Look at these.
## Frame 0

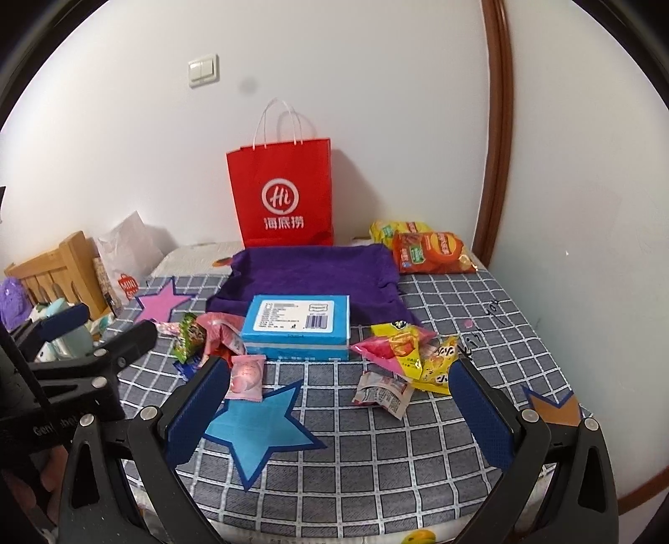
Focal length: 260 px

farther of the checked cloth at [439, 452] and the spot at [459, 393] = the checked cloth at [439, 452]
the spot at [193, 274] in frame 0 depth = 56.8 cm
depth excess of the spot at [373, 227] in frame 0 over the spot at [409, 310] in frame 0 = 20.4 cm
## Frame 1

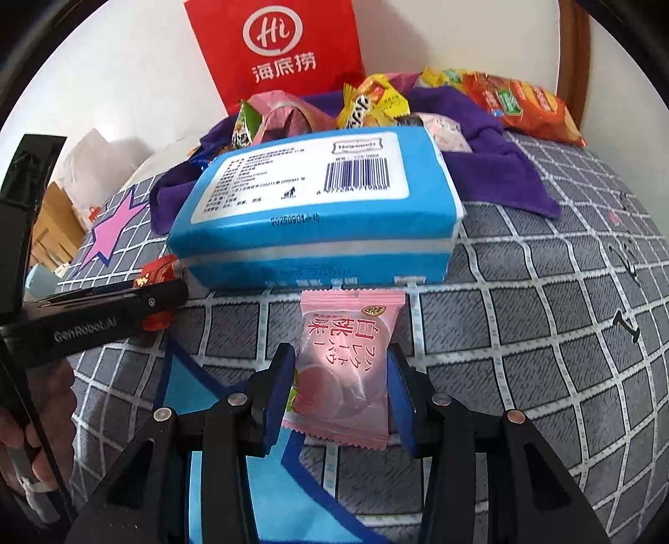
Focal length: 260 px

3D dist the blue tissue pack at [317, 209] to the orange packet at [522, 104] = 33.3 cm
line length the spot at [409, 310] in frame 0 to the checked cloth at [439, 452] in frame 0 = 25.9 cm
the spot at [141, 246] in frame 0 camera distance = 58.2 cm
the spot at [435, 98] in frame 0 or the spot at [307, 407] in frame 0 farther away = the spot at [435, 98] in frame 0
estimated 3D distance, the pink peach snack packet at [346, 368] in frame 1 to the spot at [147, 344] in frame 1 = 14.5 cm
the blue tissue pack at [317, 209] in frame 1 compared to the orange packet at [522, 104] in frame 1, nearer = the blue tissue pack
